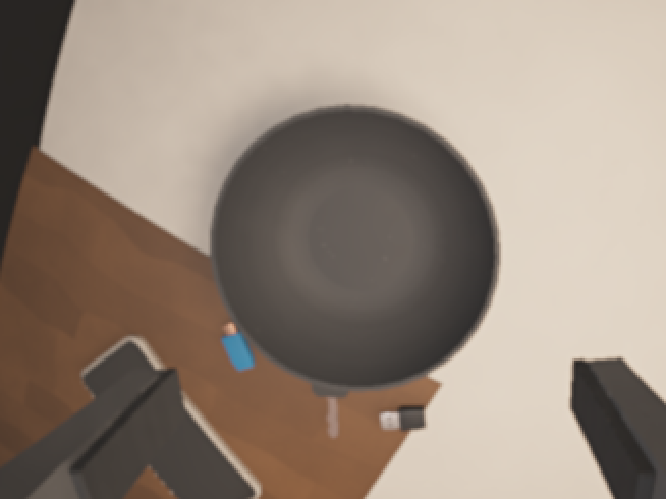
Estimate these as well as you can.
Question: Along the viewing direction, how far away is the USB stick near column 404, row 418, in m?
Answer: roughly 0.345 meters

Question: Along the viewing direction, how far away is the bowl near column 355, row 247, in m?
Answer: roughly 0.329 meters

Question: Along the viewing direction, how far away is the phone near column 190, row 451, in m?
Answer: roughly 0.385 meters

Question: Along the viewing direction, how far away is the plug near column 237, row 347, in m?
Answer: roughly 0.356 meters

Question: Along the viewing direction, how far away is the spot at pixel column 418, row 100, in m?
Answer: roughly 0.308 meters

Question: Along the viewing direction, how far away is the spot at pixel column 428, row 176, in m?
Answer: roughly 0.300 meters

